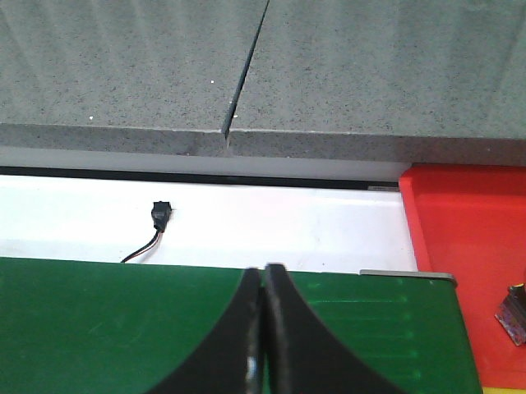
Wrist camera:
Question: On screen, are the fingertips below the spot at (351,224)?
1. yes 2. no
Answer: 1

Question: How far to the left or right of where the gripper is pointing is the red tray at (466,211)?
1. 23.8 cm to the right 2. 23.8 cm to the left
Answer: 1

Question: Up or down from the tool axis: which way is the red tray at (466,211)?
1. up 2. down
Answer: 2

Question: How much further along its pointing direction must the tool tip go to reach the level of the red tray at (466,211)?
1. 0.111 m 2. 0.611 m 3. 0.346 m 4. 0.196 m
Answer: 3

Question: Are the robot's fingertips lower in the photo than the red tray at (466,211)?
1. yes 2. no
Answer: 1

